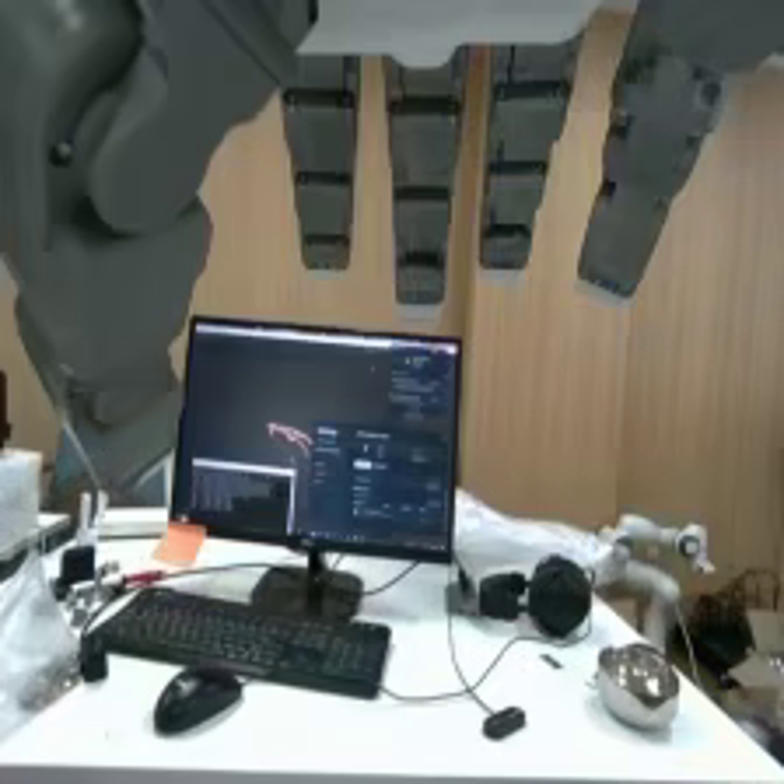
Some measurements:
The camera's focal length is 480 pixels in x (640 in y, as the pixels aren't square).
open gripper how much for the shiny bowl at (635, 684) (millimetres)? 96 mm.
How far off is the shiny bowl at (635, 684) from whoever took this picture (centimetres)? 63.0 cm.
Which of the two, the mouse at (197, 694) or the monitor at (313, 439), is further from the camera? The monitor.
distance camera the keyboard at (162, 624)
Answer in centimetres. 73.2 cm.
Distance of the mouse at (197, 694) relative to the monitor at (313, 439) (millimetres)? 417 mm.
